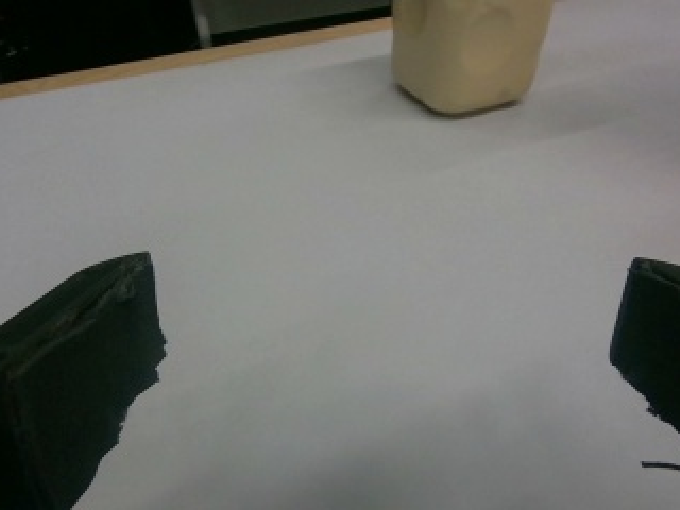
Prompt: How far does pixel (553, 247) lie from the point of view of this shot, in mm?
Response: Around 216 millimeters

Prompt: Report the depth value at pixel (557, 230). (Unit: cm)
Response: Around 22 centimeters

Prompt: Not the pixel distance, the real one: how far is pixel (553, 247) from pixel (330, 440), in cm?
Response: Around 14 centimeters

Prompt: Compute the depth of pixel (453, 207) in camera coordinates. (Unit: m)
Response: Around 0.24 meters

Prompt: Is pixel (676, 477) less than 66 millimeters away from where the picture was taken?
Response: No

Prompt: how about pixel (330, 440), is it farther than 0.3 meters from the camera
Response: No

